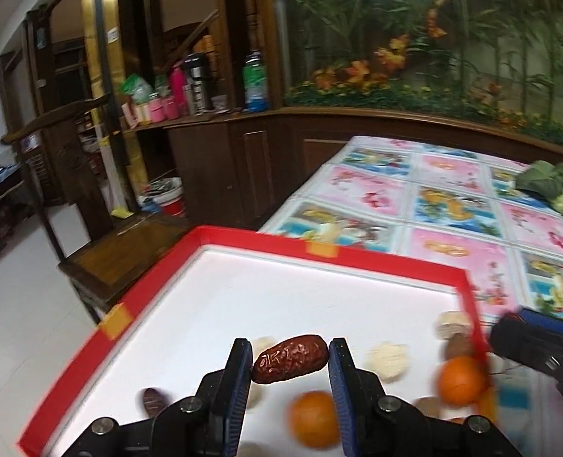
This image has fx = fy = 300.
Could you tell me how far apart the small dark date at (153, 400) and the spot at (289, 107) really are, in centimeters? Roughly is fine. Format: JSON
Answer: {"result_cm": 143}
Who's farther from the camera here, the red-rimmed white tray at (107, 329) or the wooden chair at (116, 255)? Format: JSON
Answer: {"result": "wooden chair"}
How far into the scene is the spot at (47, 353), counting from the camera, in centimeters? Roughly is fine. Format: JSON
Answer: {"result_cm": 106}
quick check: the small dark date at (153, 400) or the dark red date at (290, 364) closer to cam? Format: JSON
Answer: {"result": "dark red date"}
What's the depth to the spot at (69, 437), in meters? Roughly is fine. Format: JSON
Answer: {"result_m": 0.12}
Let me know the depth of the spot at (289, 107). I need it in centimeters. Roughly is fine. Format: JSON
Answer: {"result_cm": 139}
